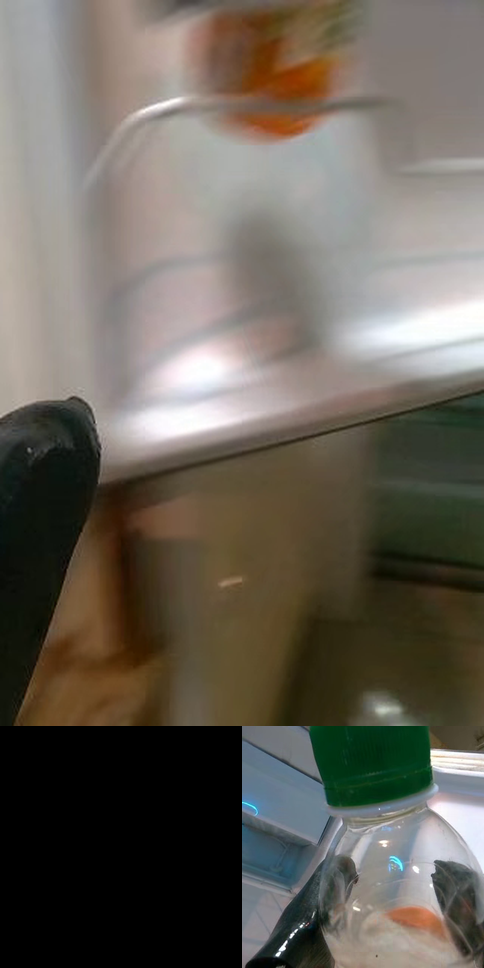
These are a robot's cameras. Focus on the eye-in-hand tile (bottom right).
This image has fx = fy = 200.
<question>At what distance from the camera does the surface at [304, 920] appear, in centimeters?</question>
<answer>Somewhere near 6.2 centimeters.</answer>
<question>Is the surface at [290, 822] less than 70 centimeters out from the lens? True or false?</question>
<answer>true</answer>
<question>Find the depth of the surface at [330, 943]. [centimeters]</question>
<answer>Roughly 6.9 centimeters.</answer>
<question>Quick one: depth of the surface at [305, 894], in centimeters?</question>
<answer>7.0 centimeters from the camera.</answer>
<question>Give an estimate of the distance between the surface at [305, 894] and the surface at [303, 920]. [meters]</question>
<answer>I get 0.010 meters.</answer>
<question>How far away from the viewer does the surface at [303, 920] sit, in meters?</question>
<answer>Approximately 0.062 meters.</answer>
